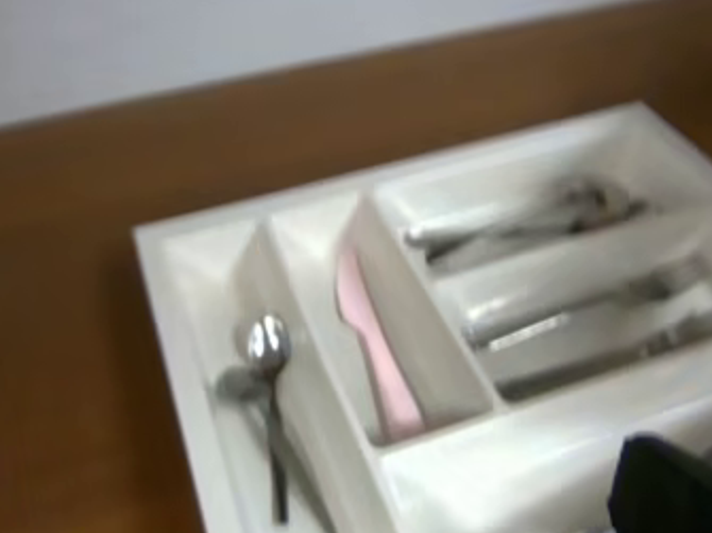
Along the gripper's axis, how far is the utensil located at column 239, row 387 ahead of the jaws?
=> 11.5 inches
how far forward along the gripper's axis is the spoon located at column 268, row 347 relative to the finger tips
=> 12.1 inches
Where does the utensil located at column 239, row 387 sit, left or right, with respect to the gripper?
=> Left
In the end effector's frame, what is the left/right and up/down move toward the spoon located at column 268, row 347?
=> Left 0.6 inches, then down 7.8 inches
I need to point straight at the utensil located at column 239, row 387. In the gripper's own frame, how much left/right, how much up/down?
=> Left 1.4 inches, then down 8.7 inches
